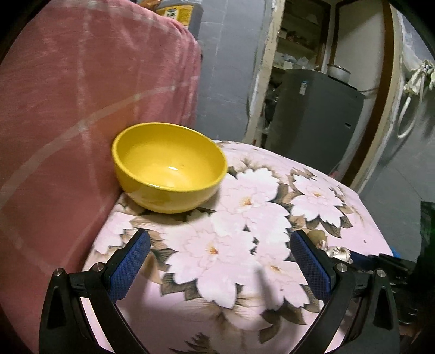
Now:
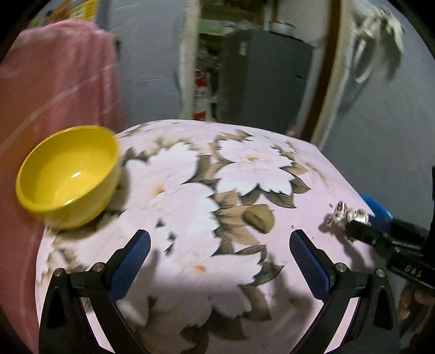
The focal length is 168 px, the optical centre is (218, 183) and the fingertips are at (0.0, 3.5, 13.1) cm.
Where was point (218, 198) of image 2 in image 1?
[291, 219]
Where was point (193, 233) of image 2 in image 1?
[271, 241]
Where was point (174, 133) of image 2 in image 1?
[258, 158]
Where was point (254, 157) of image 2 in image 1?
[318, 194]
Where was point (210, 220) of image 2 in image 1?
[285, 234]
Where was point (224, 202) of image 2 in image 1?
[295, 223]
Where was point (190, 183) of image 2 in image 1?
[272, 203]
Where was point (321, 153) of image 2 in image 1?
[361, 201]
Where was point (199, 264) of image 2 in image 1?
[274, 265]
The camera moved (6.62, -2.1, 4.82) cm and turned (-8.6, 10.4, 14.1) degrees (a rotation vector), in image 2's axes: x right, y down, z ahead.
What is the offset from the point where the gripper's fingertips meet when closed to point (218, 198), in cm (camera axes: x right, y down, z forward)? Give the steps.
Same point in image 1: (291, 219)
Lens distortion: too large to triangulate
Estimated depth ≈ 18.2 cm
Right of the camera = (x - centre x) * depth / focal length = (218 - 218) * 18.2 / 168 = 0.0 cm
Down from the camera = (y - centre y) * depth / focal length = (198 - 183) * 18.2 / 168 = 1.6 cm
From the fingertips = (right, down, depth) - fingertips = (0.0, 1.6, 18.2) - (0.0, 3.5, 13.1) = (0.0, -1.9, 5.1) cm
If I closed now, would that point be between the fingertips? no
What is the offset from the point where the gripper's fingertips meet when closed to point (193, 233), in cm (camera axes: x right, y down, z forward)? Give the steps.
Same point in image 1: (271, 241)
Lens distortion: too large to triangulate
Estimated depth ≈ 15.8 cm
Right of the camera ≈ -2.4 cm
Down from the camera ≈ 4.9 cm
From the fingertips = (right, down, depth) - fingertips = (-2.4, 4.9, 15.8) - (0.0, 3.5, 13.1) = (-2.4, 1.4, 2.7) cm
If I closed now, would that point be between the fingertips? no
